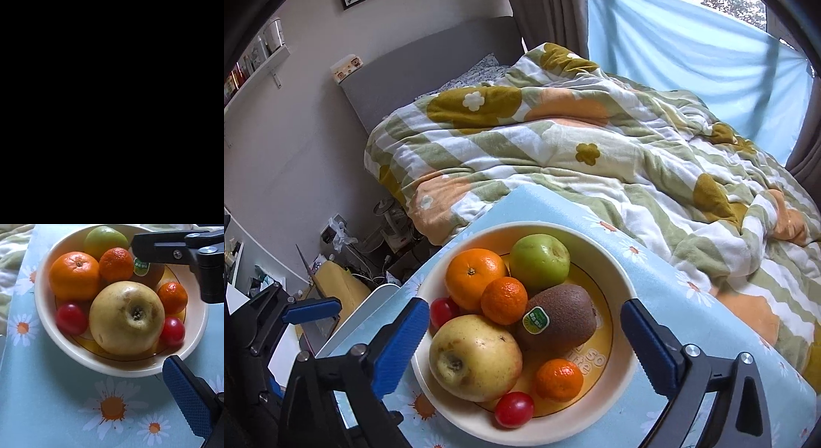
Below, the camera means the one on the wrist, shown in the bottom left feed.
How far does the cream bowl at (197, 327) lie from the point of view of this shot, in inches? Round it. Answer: 8 inches
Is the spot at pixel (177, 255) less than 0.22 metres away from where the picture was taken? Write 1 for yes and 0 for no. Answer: 1
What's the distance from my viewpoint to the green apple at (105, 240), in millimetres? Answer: 201 millimetres
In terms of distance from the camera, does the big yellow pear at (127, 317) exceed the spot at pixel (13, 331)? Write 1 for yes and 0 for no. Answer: 0
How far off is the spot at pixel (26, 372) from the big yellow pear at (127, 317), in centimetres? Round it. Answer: 12 centimetres
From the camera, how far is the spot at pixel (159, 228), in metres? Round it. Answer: 0.47 metres
